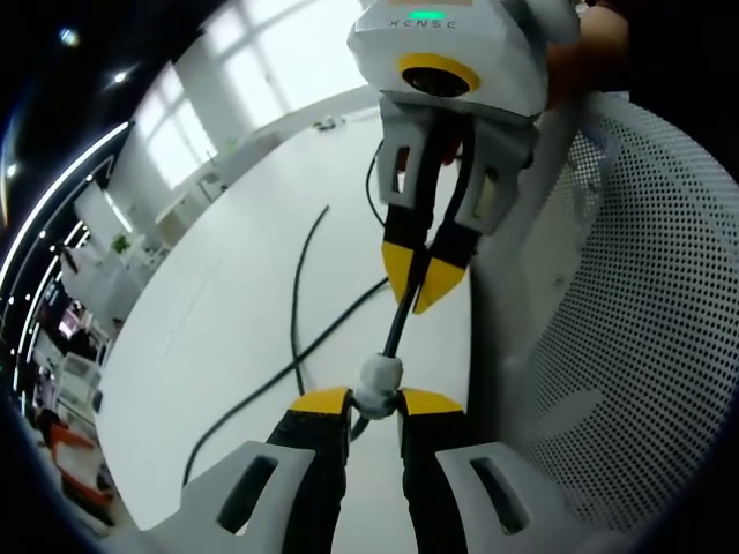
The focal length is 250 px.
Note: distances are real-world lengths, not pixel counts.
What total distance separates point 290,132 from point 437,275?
2.76m

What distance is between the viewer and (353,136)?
925 mm

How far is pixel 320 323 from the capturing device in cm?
30.3

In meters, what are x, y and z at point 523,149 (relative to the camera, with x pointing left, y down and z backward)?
(-0.069, -0.060, -0.085)

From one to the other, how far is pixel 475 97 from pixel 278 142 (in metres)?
2.87

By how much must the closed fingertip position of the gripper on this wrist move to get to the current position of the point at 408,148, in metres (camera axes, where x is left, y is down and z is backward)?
(-0.016, -0.132, -0.006)

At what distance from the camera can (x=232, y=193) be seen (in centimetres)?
102.2

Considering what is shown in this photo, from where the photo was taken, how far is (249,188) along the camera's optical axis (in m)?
0.92

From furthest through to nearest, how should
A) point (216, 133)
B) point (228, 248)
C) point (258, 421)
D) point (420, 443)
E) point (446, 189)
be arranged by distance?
point (216, 133)
point (228, 248)
point (446, 189)
point (258, 421)
point (420, 443)

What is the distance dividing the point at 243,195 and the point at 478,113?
1.04m

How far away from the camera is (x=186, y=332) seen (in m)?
0.39

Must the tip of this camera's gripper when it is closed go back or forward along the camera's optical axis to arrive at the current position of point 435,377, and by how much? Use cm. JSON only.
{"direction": "forward", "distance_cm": 9.9}

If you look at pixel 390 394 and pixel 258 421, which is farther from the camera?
pixel 258 421

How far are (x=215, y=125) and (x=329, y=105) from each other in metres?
1.54

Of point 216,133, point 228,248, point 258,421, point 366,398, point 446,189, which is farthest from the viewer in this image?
point 216,133

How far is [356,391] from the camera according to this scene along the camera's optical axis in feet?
0.37

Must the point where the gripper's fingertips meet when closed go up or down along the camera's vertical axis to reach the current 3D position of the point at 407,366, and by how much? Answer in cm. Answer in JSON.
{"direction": "down", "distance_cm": 2.9}

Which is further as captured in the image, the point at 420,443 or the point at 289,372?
the point at 289,372

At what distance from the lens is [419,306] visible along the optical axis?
0.15 meters

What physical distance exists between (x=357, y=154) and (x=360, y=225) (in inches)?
17.37

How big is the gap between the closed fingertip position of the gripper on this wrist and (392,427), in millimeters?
112

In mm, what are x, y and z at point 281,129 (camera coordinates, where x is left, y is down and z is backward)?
(1008, -1637, -2168)

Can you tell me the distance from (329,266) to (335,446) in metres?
0.33

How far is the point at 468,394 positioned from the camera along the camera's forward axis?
19.6 cm

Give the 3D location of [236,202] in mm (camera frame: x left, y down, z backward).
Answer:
(563, -315, -853)

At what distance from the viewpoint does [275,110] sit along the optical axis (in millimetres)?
2000

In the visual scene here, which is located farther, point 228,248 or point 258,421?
point 228,248
